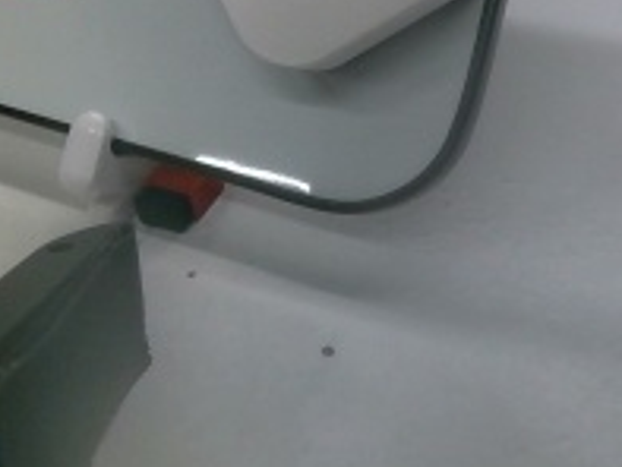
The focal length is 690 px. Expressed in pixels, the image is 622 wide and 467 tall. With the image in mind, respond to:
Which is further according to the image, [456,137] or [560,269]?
[560,269]

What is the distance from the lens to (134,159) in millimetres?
199

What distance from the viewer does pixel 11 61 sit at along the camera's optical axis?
0.690ft

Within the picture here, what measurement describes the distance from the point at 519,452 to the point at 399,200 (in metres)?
0.06

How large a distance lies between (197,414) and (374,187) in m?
0.07

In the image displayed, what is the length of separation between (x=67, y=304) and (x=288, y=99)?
105mm

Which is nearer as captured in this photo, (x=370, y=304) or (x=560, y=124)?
(x=370, y=304)

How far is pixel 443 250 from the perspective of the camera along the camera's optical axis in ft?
0.63

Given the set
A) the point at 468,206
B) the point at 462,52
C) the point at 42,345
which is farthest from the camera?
the point at 468,206

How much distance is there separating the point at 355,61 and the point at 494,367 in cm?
8.1

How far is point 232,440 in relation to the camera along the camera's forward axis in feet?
0.51

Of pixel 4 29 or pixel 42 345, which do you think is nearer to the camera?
pixel 42 345

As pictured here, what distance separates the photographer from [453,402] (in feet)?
0.52

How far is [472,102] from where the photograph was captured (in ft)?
0.51

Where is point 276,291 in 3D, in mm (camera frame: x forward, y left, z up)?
(185, 9, -15)

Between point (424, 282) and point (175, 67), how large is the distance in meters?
0.09

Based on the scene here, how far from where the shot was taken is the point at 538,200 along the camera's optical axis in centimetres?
20.4

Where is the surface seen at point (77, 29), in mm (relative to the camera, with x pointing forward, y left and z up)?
(200, 66, 58)

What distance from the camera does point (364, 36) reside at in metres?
0.15

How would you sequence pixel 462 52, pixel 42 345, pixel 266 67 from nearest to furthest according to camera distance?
pixel 42 345
pixel 462 52
pixel 266 67

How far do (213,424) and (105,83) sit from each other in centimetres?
9.9

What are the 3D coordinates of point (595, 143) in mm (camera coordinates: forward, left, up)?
(223, -96, 30)

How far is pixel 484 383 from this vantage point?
0.16m
